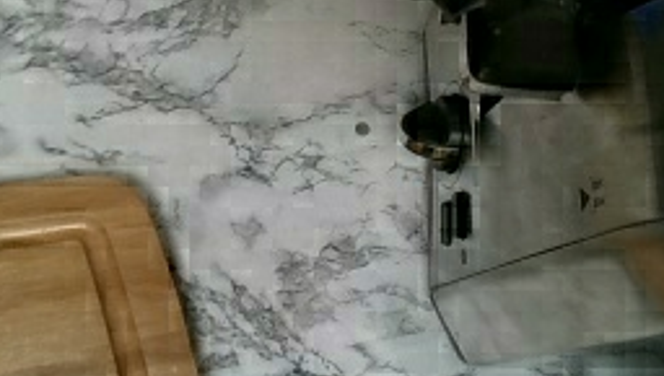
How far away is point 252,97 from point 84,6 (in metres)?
0.078

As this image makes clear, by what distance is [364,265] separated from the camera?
12.73 inches

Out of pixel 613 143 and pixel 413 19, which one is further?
pixel 413 19

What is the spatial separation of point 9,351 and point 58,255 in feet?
0.116

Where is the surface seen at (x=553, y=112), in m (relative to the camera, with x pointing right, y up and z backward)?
(0.058, 0.020, -0.207)

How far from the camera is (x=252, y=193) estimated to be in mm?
323

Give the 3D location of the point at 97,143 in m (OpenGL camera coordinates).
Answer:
(-0.093, 0.017, -0.316)

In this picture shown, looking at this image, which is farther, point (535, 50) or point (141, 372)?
point (141, 372)

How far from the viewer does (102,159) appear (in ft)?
1.034

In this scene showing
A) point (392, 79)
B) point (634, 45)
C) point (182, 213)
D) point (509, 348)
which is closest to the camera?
point (634, 45)

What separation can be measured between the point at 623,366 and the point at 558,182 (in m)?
0.160

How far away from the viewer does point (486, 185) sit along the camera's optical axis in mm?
250

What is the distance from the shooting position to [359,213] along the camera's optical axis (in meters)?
0.328

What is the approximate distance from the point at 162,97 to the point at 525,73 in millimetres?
173

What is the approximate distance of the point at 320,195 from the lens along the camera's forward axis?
327 mm

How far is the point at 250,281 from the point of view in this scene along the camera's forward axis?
314 mm

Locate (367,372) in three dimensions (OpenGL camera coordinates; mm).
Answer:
(14, -71, -314)

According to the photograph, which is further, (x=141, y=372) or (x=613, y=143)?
(x=141, y=372)

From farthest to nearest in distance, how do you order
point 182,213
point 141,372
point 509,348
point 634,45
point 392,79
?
point 392,79 → point 182,213 → point 141,372 → point 509,348 → point 634,45

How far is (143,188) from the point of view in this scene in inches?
12.42

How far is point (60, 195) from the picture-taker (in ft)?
0.954

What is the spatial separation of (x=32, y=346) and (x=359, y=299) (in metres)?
0.121
